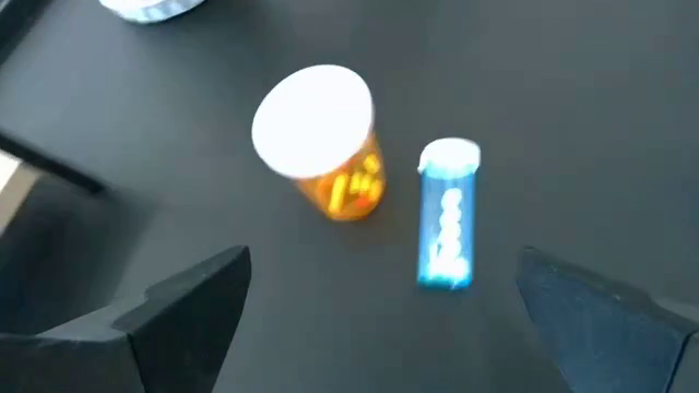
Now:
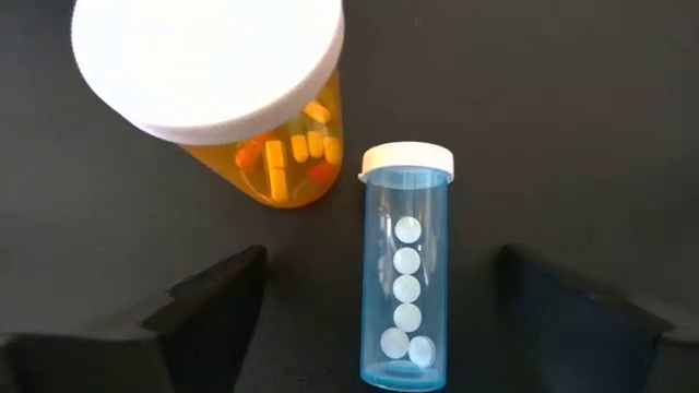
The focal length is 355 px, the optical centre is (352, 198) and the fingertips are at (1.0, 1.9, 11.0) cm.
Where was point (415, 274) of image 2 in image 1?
[459, 222]
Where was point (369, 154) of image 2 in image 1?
[426, 152]
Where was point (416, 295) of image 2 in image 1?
[458, 234]
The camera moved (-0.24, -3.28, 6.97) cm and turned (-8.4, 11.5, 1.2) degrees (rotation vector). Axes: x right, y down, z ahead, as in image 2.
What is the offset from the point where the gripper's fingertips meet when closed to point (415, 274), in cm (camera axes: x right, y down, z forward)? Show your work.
In image 1: (459, 222)
Lens distortion: small
With the camera's turn undone = (459, 222) rotated by (8.4, -11.5, -1.2) degrees = (385, 168)
Parallax in y = 168 − 274 = -106 px
Pixels from centre = 168 − 198 = -30 px
Depth = (focal length × move down − pixels from centre × move ahead) / parallax = (355 × (-3.28) − (-30) × 6.97) / (-106) = (-1164.4 − (-209.1)) / (-106) = -955.3 / (-106) = 9.0 cm
Right of the camera = (x − centre x) × depth / focal length = (415 − 352) × 9.0 / 355 = 1.6 cm
Down from the camera = (y − centre y) × depth / focal length = (274 − 198) × 9.0 / 355 = 1.9 cm
From the fingertips = (right, down, depth) − fingertips = (1.6, 1.9, 9.0) − (1.0, 1.9, 11.0) = (0.6, 0.0, -2.0) cm
Would the fingertips close on that exact spot? yes
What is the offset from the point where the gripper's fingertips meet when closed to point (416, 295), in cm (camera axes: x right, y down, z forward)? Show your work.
In image 1: (458, 234)
Lens distortion: small
With the camera's turn undone = (458, 234) rotated by (8.4, -11.5, -1.2) degrees = (384, 180)
Parallax in y = 180 − 295 = -115 px
Pixels from centre = 180 − 198 = -18 px
Depth = (focal length × move down − pixels from centre × move ahead) / parallax = (355 × (-3.28) − (-18) × 6.97) / (-115) = (-1164.4 − (-125.46)) / (-115) = -1038.94 / (-115) = 9.0 cm
Right of the camera = (x − centre x) × depth / focal length = (416 − 352) × 9.0 / 355 = 1.6 cm
Down from the camera = (y − centre y) × depth / focal length = (295 − 198) × 9.0 / 355 = 2.5 cm
From the fingertips = (right, down, depth) − fingertips = (1.6, 2.5, 9.0) − (1.0, 1.9, 11.0) = (0.6, 0.6, -2.0) cm
Would the fingertips close on that exact spot? yes
